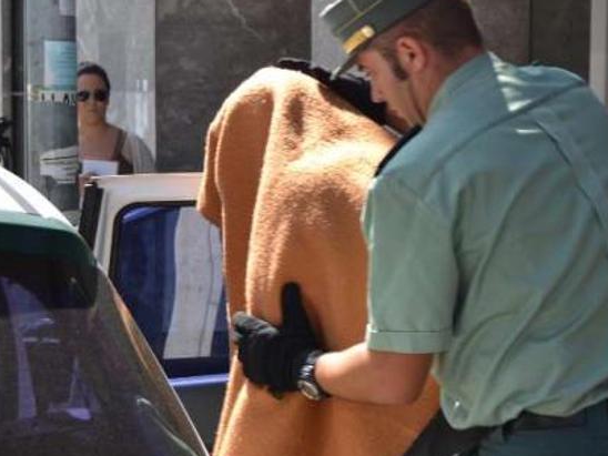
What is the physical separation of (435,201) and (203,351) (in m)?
2.27

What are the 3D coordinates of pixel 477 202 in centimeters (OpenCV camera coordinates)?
(30, -4, 276)

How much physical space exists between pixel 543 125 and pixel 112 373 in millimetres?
881

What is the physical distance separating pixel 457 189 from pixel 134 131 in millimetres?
7969

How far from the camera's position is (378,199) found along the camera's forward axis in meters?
2.78

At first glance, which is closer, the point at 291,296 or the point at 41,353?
the point at 41,353

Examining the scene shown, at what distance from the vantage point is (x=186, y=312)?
4.94 metres

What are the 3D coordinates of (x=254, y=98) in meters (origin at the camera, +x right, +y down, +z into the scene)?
(-0.11, -0.29, 3.50)

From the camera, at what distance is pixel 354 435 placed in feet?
10.8

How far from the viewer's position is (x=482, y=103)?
2848 mm

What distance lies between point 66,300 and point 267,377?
64 cm

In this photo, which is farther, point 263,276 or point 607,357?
point 263,276

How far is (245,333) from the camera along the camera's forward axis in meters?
3.26

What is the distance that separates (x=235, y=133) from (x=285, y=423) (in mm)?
648

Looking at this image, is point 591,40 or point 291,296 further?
point 591,40

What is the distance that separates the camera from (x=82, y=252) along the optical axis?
274cm

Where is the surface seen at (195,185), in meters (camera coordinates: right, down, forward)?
(-0.33, -0.13, 4.89)

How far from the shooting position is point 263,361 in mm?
3225

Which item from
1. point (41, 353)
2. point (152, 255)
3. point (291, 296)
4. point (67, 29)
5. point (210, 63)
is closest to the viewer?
point (41, 353)

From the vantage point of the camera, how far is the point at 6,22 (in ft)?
48.3

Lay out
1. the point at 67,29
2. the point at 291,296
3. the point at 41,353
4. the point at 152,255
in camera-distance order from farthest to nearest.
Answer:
1. the point at 67,29
2. the point at 152,255
3. the point at 291,296
4. the point at 41,353

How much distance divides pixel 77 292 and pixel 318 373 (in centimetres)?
58

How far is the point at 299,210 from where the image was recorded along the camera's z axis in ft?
10.6
